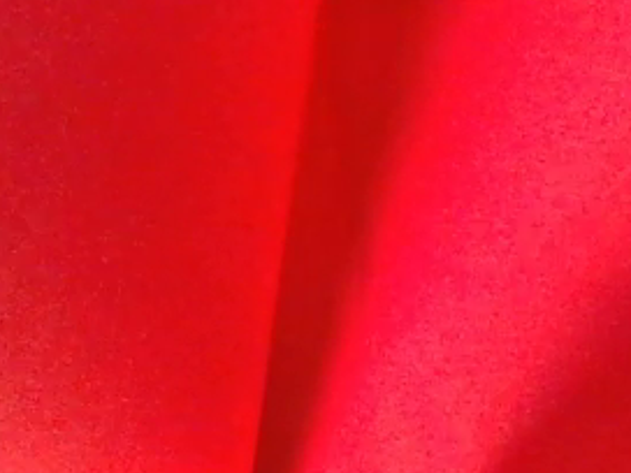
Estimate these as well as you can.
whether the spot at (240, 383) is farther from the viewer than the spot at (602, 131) Yes.
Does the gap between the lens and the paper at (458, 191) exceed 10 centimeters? No.
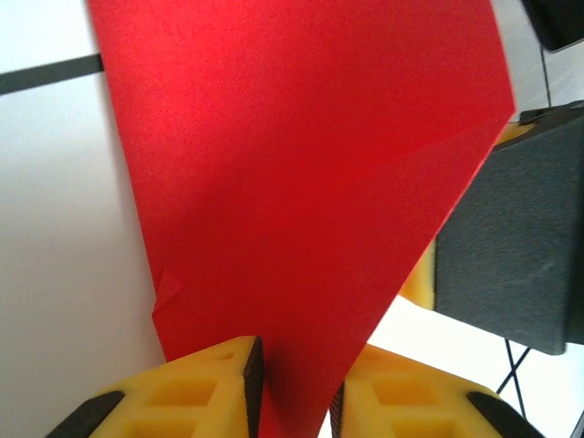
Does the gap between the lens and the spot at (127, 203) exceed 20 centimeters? No.
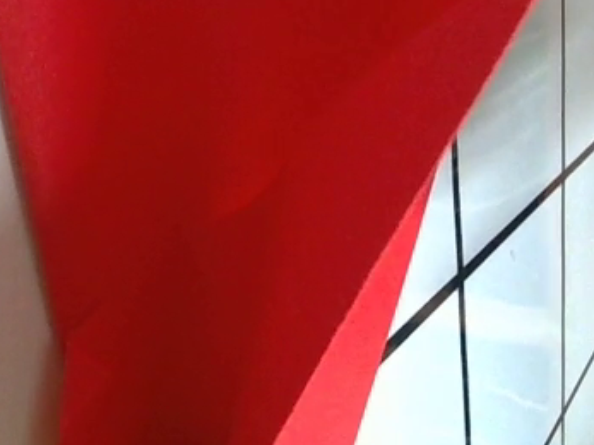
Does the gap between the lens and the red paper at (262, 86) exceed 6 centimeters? Yes.
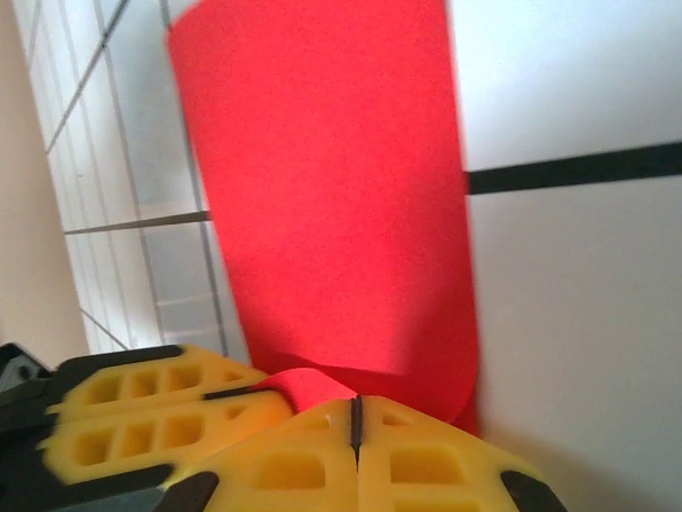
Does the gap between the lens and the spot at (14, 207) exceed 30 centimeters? Yes.
